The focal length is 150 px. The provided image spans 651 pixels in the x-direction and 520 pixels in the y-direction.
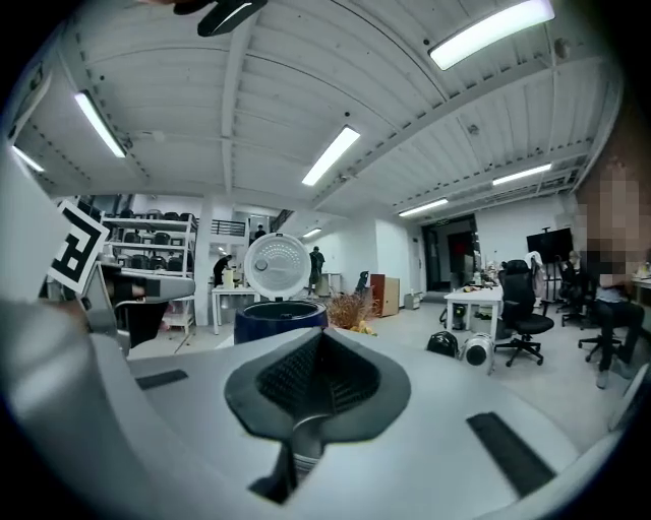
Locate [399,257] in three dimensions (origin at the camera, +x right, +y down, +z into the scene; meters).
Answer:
(2.030, 0.087, 3.952)

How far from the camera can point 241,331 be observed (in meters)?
0.328

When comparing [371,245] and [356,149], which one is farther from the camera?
[371,245]

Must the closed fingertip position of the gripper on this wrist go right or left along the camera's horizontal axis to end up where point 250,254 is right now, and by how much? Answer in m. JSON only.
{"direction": "left", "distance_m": 0.283}

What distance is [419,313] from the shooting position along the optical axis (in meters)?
3.206

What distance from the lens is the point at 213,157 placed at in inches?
76.84

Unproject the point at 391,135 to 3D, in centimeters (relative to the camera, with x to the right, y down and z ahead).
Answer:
(91.8, -165.2, 171.8)

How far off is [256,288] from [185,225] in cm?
267.5

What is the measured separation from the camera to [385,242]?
3728 mm

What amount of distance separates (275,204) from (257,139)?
1.696 meters

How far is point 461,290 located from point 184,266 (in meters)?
4.025

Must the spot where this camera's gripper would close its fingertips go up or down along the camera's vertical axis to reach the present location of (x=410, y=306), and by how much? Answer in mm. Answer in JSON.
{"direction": "down", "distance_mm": 1343}

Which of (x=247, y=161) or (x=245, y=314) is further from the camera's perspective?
(x=247, y=161)

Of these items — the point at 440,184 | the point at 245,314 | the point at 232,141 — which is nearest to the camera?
the point at 245,314

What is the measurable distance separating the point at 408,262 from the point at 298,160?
386.7cm

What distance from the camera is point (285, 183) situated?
2.955m

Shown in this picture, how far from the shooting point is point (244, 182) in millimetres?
2782

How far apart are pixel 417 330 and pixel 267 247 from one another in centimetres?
282.9

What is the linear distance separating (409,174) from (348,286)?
319.3 centimetres

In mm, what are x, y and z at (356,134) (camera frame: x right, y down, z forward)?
(331, -1259, 1353)

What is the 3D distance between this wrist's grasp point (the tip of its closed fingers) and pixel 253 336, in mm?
289

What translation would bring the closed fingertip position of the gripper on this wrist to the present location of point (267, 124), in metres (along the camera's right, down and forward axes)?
(-0.731, -1.712, 1.431)

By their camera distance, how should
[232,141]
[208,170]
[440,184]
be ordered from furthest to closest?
[440,184] → [208,170] → [232,141]

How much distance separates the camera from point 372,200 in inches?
145.57

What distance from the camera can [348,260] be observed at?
14.365 feet

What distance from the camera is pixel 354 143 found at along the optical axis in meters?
1.924

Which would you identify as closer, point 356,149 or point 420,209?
point 356,149
